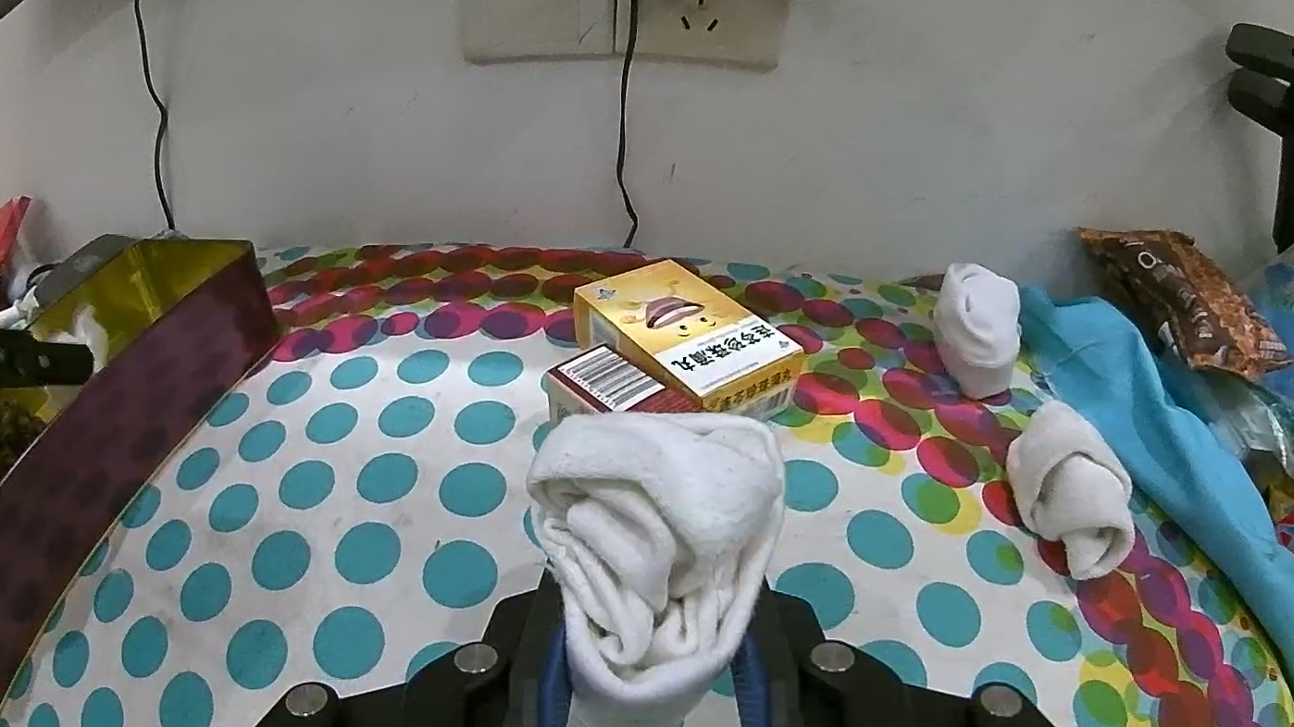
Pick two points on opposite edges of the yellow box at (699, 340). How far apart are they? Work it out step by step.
Actual span ≈ 9.5 cm
Edges: (589, 284), (793, 388)
Apparent span = sqrt((793 - 589)^2 + (388 - 284)^2) = 229 px
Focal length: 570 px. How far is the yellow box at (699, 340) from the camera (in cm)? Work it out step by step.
Distance from the camera = focal length * actual span / apparent span = 570 * 9.5 / 229 = 23.6 cm
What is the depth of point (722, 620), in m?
0.090
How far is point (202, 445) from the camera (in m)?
0.195
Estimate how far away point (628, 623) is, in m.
0.087
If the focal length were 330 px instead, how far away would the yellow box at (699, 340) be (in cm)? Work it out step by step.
Distance from the camera = focal length * actual span / apparent span = 330 * 9.5 / 229 = 13.7 cm
